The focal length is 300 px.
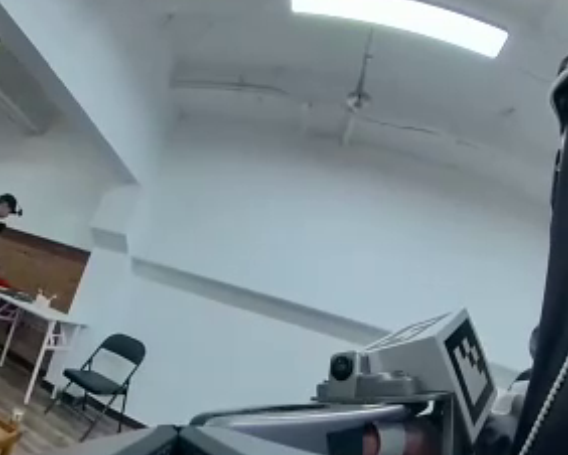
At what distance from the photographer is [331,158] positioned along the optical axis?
2.95 m

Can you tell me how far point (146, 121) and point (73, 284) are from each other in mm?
1759

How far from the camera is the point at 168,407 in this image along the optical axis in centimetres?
206.2

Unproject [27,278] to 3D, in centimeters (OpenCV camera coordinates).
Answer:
(-271.3, 48.1, 243.0)

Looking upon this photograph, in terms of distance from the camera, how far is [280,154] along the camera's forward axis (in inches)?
115.42

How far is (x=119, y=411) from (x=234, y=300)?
137.7 cm

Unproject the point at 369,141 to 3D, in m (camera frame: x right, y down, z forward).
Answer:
(0.823, -0.807, 3.022)

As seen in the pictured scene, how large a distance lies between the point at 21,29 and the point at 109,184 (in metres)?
1.96

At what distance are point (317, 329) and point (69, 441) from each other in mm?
2042

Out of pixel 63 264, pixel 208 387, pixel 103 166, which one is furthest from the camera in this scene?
pixel 103 166

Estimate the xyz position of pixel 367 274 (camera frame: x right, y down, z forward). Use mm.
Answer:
(689, 371, 2566)

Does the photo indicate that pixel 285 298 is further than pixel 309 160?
No

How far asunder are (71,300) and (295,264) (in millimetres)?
2178

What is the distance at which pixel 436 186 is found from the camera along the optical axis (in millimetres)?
2942

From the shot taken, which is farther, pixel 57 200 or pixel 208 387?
pixel 57 200

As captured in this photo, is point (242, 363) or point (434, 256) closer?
point (242, 363)

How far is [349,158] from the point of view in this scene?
9.725ft

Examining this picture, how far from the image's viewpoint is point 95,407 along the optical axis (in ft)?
6.41

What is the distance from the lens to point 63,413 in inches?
63.84

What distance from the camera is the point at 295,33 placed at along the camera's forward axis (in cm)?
233.6

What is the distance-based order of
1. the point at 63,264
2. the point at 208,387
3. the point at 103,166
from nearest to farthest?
1. the point at 208,387
2. the point at 63,264
3. the point at 103,166

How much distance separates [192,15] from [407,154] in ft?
7.41

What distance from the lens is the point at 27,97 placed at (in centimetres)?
282.9
